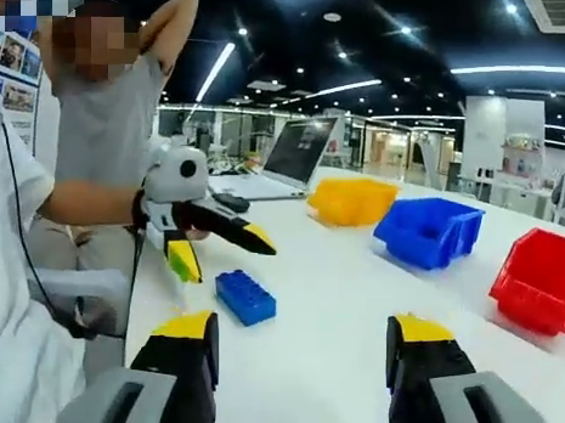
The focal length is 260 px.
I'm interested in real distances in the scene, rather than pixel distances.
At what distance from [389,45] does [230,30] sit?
97.59 inches

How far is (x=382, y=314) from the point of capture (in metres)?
0.226

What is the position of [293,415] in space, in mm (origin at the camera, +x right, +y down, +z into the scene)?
(4, 128, 123)

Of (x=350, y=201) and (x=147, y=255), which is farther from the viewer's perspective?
(x=350, y=201)

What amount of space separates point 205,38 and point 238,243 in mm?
4488

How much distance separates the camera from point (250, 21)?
292.7 centimetres

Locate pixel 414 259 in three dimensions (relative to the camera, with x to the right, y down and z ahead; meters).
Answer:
(0.183, 0.069, 0.320)

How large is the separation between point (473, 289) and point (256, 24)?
4023mm

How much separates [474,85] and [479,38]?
1712 mm

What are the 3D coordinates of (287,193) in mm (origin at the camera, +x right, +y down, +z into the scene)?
(13, -49, 710)

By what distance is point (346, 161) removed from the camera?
5140 millimetres

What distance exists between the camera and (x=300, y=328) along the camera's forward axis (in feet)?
0.689

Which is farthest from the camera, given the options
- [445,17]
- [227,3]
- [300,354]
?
[227,3]

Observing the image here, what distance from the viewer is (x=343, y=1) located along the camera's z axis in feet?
7.306

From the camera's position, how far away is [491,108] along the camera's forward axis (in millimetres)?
3419

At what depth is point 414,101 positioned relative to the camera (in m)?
4.609

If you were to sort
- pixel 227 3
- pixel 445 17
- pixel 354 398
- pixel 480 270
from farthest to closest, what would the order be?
pixel 227 3 → pixel 445 17 → pixel 480 270 → pixel 354 398

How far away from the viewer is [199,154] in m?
0.299

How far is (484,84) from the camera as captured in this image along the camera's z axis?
3171 millimetres

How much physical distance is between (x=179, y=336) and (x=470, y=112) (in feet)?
18.836

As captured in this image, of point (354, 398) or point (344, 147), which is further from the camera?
point (344, 147)

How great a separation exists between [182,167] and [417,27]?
3596mm

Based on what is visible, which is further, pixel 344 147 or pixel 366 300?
pixel 344 147
